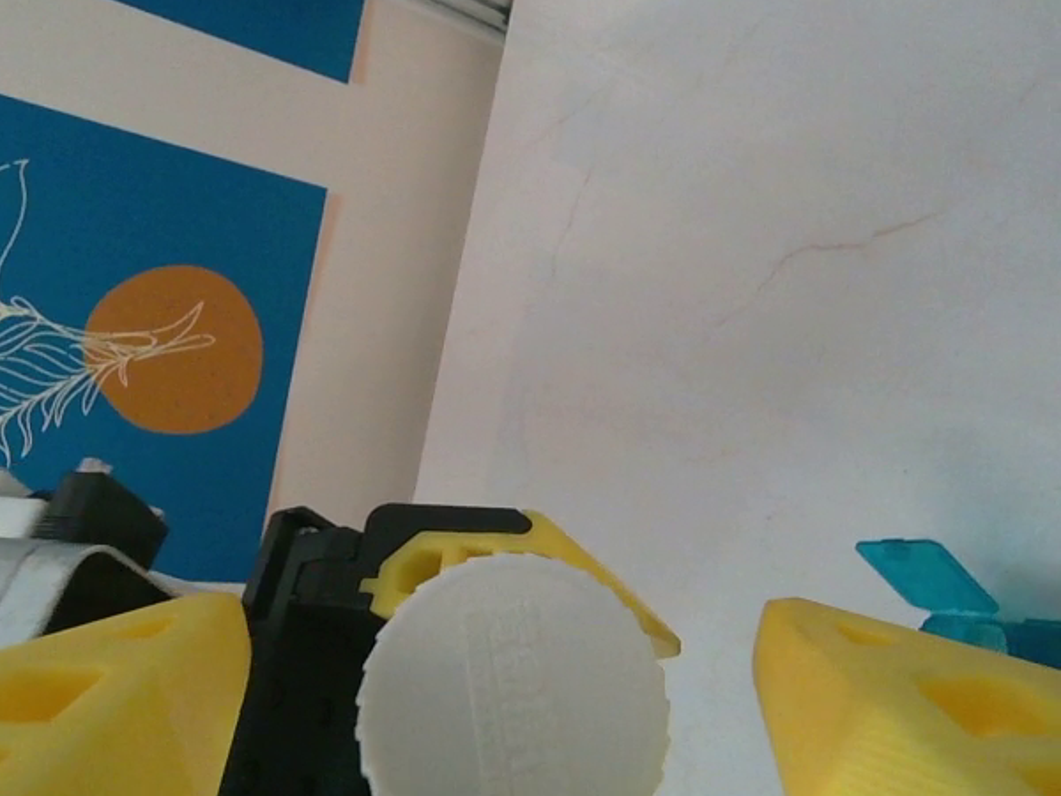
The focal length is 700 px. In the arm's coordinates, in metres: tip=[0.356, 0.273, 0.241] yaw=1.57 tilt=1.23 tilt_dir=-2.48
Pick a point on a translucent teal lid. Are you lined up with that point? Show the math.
Translucent teal lid: pixel (929, 584)
Where the gripper would land if lowered vertically: (501, 628)
Gap right in the picture ≈ -0.046 m, ignoring height (the point only appears right of the landing spot because of the viewpoint)
Gap up in the picture ≈ 0.018 m
Picture right, in the arm's axes = (cos(yaw), sin(yaw)) = (cos(1.57), sin(1.57)) = (0.001, 1.000)
Picture up, in the arm's axes = (-sin(yaw), cos(yaw)) = (-1.000, 0.001)
Move = gap right × picture right + gap up × picture up = -0.046 × (0.001, 1.000) + 0.018 × (-1.000, 0.001) = (-0.018, -0.046) m
Goal = tip + move = (0.356, 0.273) + (-0.018, -0.046) = (0.338, 0.227) m
Length of the move = √((-0.018)² + (-0.046)²) = 0.049 m
Lined up (within 0.02 m)? 0.049 ≥ 0.02, so no
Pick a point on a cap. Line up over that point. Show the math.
Cap: pixel (513, 681)
Where the gripper would land if lowered vertically: (501, 628)
Gap right in the picture ≈ 0.003 m
Gap up in the picture ≈ -0.007 m
Picture right, in the arm's axes = (cos(yaw), sin(yaw)) = (cos(1.57), sin(1.57)) = (0.001, 1.000)
Picture up, in the arm's axes = (-sin(yaw), cos(yaw)) = (-1.000, 0.001)
Move = gap right × picture right + gap up × picture up = 0.003 × (0.001, 1.000) + (-0.007) × (-1.000, 0.001) = (0.007, 0.003) m
Goal = tip + move = (0.356, 0.273) + (0.007, 0.003) = (0.363, 0.276) m
Length of the move = √(0.007² + 0.003²) = 0.008 m
Lined up before moving (within 0.02 m)? 0.008 < 0.02, so yes
